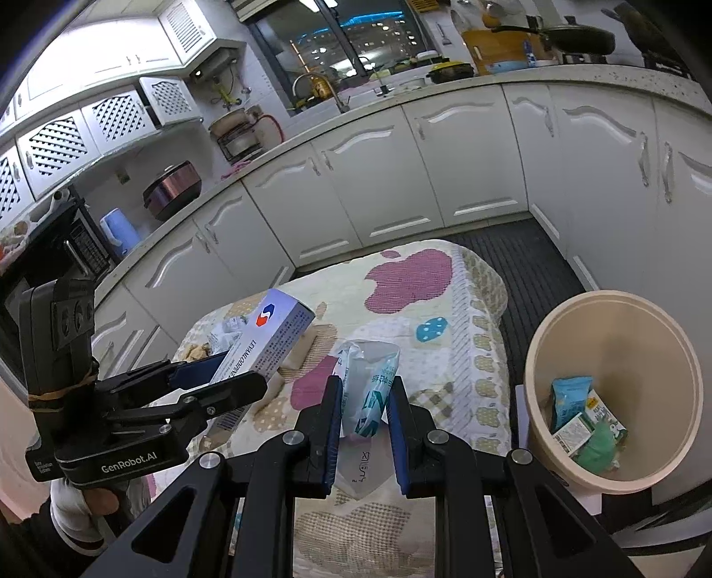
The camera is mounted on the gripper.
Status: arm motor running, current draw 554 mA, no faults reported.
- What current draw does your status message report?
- 554 mA.
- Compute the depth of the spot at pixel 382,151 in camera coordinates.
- 1.088 m
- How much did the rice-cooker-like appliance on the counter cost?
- I can't tell its price from the photo.
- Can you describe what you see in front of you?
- I see a kitchen with a curved-looking run of cupboards and a counter, a table covered with a patterned cloth, a round bin with some packaging in it, and grippers holding items over the table.
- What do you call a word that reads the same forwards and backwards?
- It is called a palindrome.
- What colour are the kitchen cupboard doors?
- The cupboard doors are white.
